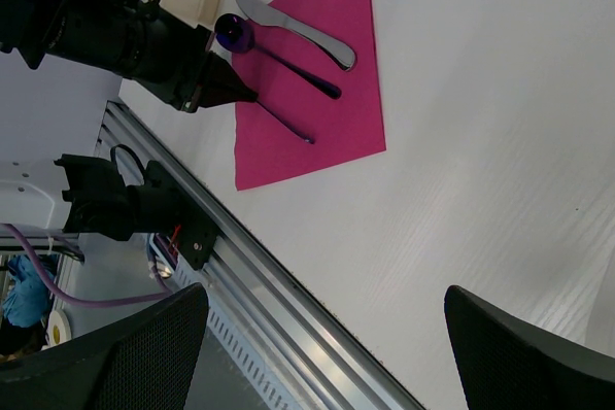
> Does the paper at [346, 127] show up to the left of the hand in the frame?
Nope
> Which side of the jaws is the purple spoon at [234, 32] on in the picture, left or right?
Left
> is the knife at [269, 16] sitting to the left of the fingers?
Yep
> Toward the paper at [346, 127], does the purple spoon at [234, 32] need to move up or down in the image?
Down
